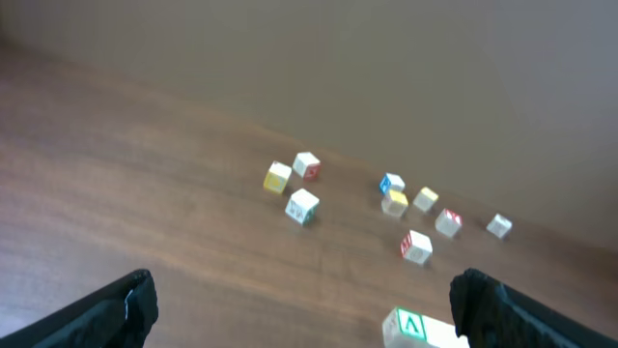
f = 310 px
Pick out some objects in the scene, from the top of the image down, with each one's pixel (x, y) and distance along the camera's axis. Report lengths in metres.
1. small white cube: [305, 164]; 0.507 m
2. small white cube: [278, 174]; 0.446 m
3. small white cube: [391, 181]; 0.564 m
4. small white cube: [426, 198]; 0.566 m
5. small white cube: [394, 203]; 0.508 m
6. small white cube: [301, 206]; 0.408 m
7. small white cube: [448, 222]; 0.523 m
8. small white cube: [499, 225]; 0.585 m
9. small white cube: [417, 247]; 0.420 m

